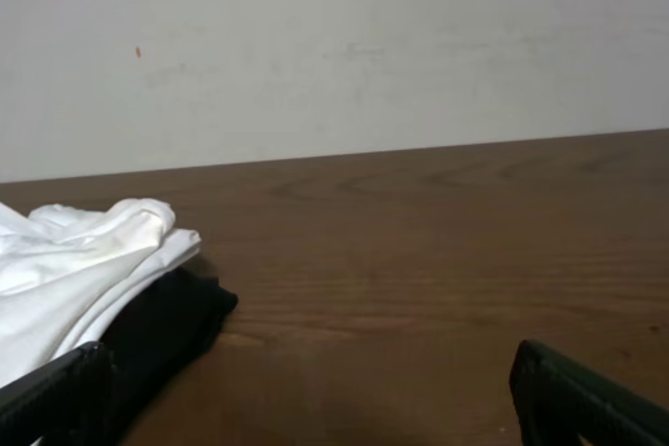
Please estimate how far the white garment at 26,283 lies ahead of the gripper tips along its pointing axis. (in centimeters) Just the number.
Answer: 15
Left/right offset of the white garment at 26,283 with respect to the end effector? (in centimeters) Just the number. Positive means right.
Answer: -18
